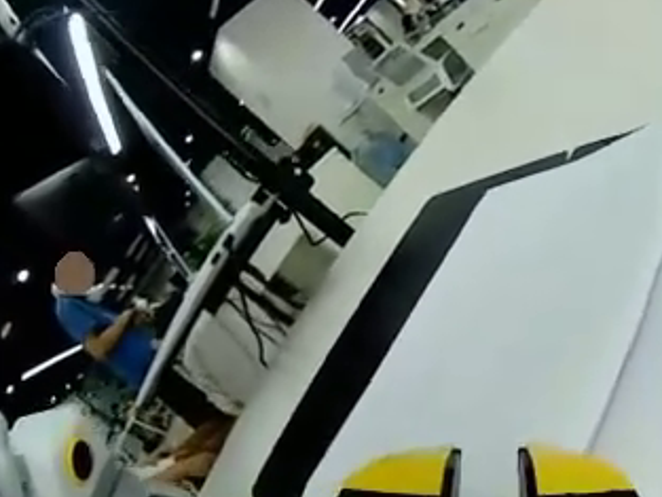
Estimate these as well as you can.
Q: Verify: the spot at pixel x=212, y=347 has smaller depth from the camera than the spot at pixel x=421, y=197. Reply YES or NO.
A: NO
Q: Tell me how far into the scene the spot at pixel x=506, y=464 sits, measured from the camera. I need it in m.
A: Estimated at 0.142 metres.
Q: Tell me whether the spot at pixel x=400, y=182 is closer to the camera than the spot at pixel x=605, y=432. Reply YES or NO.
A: NO
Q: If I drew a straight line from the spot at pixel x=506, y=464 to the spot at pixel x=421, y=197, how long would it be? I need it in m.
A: Best guess: 0.355 metres.
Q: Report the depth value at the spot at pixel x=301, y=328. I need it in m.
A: About 0.531 metres.
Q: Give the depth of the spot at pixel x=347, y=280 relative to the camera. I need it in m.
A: About 0.499 metres.
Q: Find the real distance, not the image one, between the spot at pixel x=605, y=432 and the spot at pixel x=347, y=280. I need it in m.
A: Somewhere around 0.394 metres.
